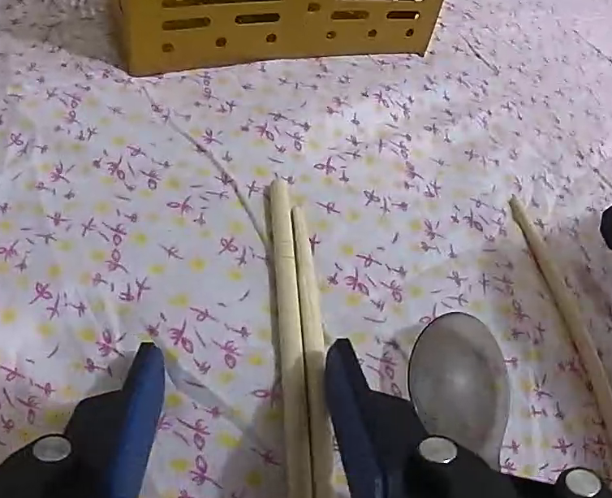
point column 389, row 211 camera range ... 172 millimeters
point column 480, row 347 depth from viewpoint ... 137 millimeters
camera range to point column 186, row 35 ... 184 millimeters
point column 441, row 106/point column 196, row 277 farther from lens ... Point column 441, row 106
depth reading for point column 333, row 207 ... 168 millimeters
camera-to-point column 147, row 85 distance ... 185 millimeters
